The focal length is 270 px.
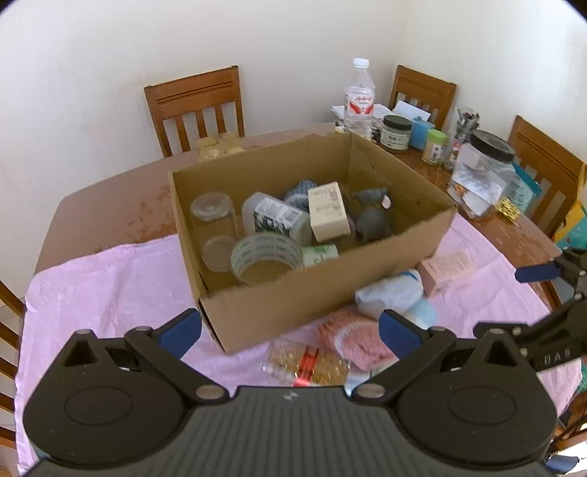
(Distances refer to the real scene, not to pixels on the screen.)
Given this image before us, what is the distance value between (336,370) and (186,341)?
146mm

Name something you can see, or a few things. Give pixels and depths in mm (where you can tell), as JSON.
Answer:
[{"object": "grey toy", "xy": [372, 216], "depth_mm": 355}, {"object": "glass jar", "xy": [214, 219]}, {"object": "open cardboard box", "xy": [330, 293], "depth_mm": 254}, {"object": "cream carton", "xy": [326, 212], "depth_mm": 308}, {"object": "tape roll", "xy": [266, 258], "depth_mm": 345}, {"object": "red clip", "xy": [308, 365], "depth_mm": 214}]

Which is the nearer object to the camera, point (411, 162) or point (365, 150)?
point (365, 150)

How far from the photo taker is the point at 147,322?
0.29m

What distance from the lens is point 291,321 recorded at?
262 millimetres

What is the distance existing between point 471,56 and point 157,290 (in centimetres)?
138.7

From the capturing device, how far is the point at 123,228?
1.360 ft

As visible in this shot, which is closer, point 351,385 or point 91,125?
point 351,385

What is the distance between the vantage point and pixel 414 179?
1.056ft

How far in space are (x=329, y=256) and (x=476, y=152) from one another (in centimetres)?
31.7

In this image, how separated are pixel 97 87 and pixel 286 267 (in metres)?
1.05

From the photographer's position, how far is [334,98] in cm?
122.7

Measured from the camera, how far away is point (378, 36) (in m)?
1.05

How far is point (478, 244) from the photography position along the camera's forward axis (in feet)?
1.23

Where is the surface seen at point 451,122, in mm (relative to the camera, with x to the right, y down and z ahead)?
(770, -593, 1040)

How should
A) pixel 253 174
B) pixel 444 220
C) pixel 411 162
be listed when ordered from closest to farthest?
pixel 444 220, pixel 253 174, pixel 411 162

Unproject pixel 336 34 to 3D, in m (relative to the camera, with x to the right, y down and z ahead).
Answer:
(0.216, -0.994, 0.988)

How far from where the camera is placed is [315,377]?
0.685 ft
